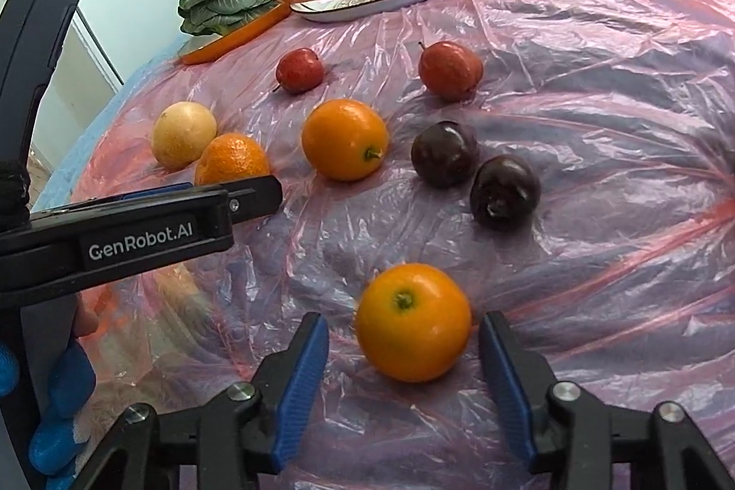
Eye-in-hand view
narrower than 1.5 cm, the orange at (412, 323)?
no

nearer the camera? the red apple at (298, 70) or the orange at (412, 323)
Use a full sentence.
Of the red apple at (298, 70) and the orange at (412, 323), the camera is closer to the orange.

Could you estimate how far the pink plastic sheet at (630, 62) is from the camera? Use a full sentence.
The pink plastic sheet at (630, 62) is at a depth of 16.1 cm.

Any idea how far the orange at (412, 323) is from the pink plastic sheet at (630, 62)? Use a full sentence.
The real-world distance between the orange at (412, 323) and the pink plastic sheet at (630, 62) is approximately 17.8 cm.

